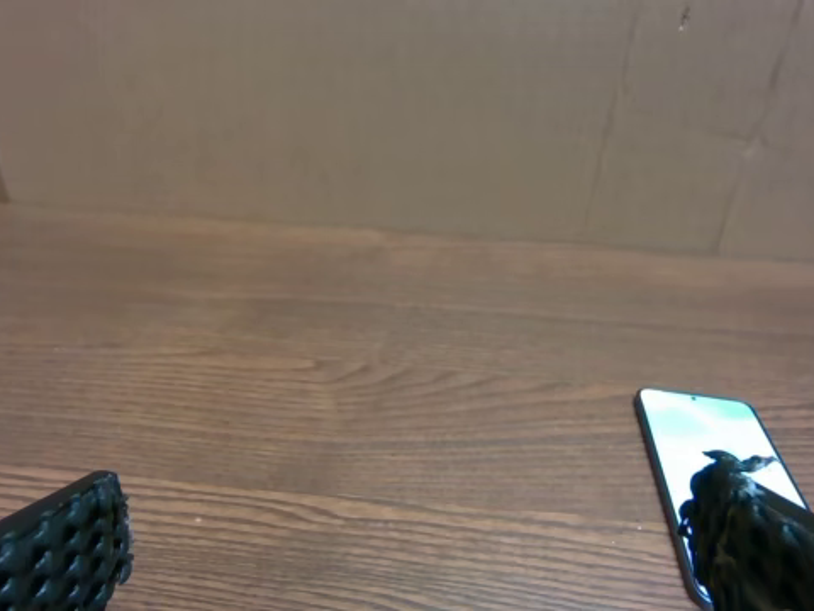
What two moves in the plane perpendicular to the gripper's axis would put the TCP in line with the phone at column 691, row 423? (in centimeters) right: 19.1 cm / down: 15.0 cm
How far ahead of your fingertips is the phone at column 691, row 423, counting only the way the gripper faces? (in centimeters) about 21.3 cm
